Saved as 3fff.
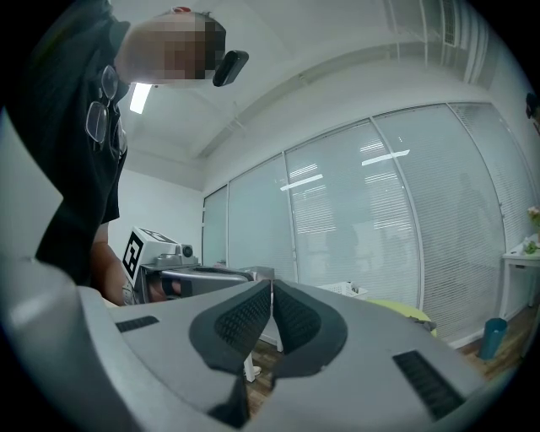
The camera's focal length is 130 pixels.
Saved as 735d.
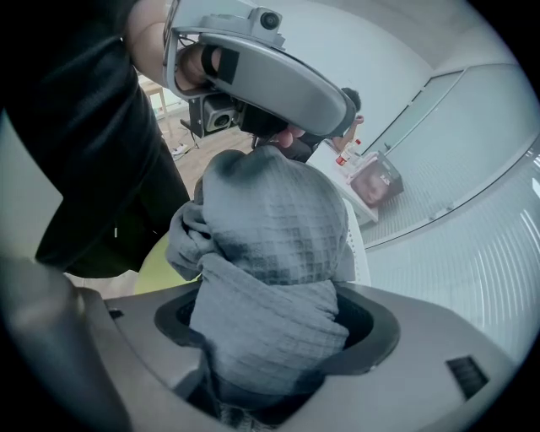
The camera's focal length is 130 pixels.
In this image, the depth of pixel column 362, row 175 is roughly 0.65 m.
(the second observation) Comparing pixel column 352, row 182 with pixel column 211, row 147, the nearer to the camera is pixel column 352, row 182.
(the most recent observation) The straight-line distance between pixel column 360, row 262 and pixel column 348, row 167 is 0.80 m.
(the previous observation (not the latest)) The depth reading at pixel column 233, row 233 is 1.88 m.
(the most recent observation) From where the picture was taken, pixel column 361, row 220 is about 0.79 m away.
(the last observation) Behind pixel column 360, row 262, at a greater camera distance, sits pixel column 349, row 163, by 0.59 m.
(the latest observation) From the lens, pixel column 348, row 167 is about 0.82 m away.
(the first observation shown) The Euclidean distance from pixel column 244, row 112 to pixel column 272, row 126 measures 0.90 m.
